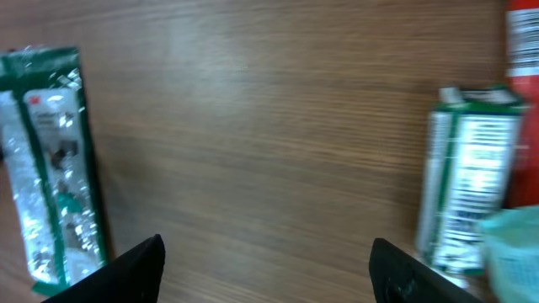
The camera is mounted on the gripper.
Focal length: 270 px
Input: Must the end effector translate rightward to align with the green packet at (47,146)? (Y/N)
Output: N
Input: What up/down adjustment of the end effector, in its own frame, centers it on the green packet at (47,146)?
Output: down 43 mm
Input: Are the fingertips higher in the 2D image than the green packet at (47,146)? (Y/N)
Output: N
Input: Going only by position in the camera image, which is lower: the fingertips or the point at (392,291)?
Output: the point at (392,291)
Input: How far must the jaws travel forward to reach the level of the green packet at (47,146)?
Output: 190 mm
